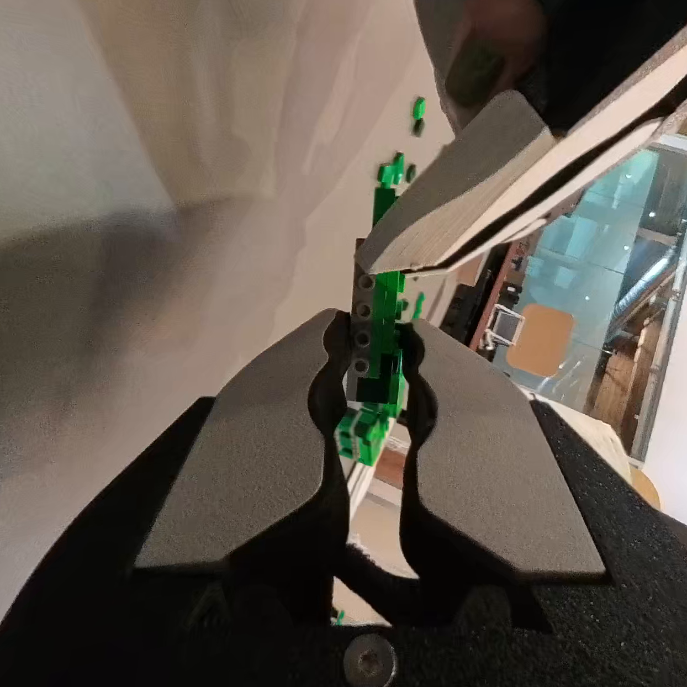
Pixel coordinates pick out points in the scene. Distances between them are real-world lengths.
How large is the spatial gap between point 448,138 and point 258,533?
32.9 centimetres

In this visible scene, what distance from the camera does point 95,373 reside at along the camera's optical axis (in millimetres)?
108

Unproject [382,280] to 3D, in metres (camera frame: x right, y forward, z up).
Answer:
(0.012, 0.125, 0.017)

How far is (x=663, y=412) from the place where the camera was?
376.9 cm

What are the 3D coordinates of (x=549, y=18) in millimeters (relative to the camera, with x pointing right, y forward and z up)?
(40, 83, 61)

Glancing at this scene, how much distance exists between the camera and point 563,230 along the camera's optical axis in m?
4.764

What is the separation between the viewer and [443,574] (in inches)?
2.71

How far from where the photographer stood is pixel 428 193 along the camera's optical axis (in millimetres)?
101

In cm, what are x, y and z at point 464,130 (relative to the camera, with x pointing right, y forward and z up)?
(2.6, 9.4, 4.5)

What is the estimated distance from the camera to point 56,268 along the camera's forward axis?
0.090 meters

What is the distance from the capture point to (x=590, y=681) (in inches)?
1.78

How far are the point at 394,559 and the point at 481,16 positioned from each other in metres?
4.031

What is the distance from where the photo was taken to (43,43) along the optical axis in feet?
0.244

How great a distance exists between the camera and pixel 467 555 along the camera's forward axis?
2.49 inches
